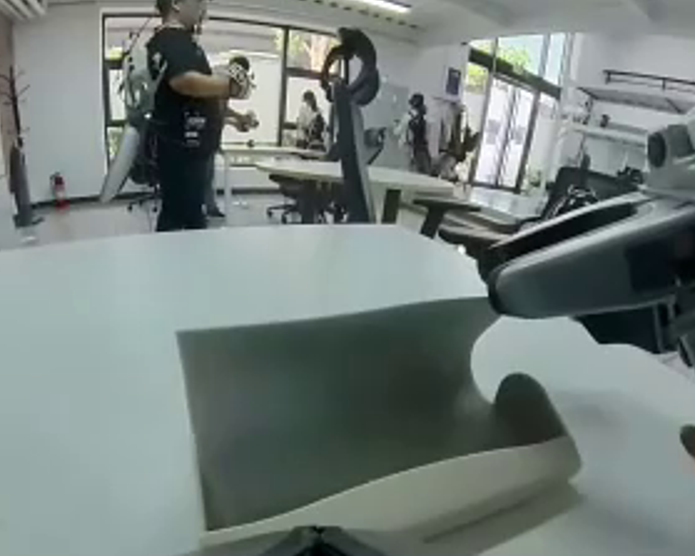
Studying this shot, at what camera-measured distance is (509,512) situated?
0.134 meters

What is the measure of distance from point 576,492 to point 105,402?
0.787 ft

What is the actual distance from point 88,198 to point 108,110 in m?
1.202

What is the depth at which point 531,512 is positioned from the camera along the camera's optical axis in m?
0.134

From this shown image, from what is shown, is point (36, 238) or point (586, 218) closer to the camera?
point (586, 218)

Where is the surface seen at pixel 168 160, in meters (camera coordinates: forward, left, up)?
(1.797, 0.894, 0.622)

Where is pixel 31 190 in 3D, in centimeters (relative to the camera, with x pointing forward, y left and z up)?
(400.6, 405.5, 131.3)

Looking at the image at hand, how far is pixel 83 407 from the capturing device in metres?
0.158

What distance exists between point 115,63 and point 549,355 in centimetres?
586.6

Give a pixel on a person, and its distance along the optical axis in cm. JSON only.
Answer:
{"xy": [178, 100], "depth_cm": 169.0}

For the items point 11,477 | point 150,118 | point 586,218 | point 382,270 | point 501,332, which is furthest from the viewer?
point 150,118

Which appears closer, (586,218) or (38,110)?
(586,218)

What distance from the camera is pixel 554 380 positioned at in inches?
9.39

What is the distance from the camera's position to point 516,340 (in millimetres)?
290

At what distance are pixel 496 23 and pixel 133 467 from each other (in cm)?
552.0

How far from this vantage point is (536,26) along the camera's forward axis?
394.9 centimetres

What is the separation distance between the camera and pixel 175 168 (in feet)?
5.965

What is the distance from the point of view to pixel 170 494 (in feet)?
0.401
